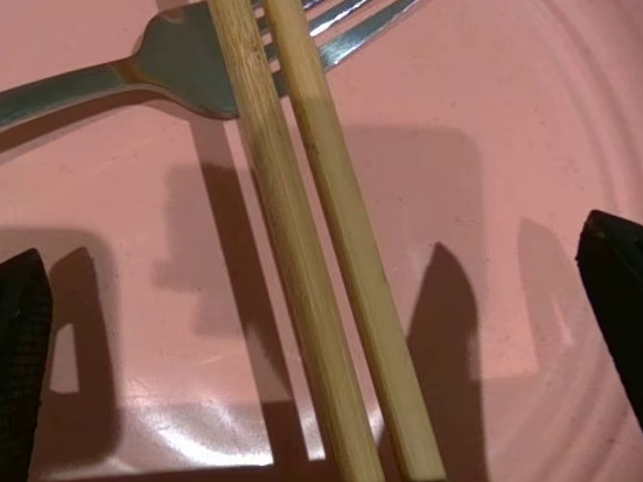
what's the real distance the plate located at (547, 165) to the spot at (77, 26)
approximately 105 mm
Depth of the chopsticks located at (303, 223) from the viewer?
approximately 128 mm
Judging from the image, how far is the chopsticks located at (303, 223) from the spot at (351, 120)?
approximately 46 mm
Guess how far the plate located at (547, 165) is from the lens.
approximately 173 mm
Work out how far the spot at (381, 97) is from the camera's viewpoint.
approximately 170 mm
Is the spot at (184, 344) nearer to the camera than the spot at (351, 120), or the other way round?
the spot at (184, 344)
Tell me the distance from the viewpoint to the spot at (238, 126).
approximately 159 mm
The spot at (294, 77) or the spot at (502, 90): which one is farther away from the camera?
the spot at (502, 90)
